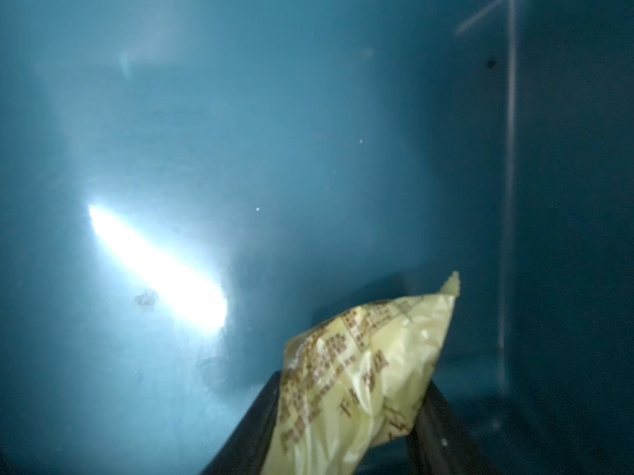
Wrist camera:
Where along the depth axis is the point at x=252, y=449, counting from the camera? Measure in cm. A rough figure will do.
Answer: From where the picture was taken, the point at x=252, y=449 is about 6 cm away.
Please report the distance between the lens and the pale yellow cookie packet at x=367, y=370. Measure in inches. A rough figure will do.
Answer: In camera coordinates, the pale yellow cookie packet at x=367, y=370 has a depth of 3 in.
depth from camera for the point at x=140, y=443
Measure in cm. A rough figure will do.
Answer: The distance between the lens and the point at x=140, y=443 is 11 cm.
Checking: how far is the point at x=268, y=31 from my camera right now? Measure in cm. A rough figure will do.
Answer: The point at x=268, y=31 appears at a camera distance of 9 cm.
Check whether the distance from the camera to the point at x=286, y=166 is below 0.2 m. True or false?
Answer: true
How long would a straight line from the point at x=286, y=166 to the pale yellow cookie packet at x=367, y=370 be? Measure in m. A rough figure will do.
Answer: A straight line from the point at x=286, y=166 to the pale yellow cookie packet at x=367, y=370 would be 0.06 m long.
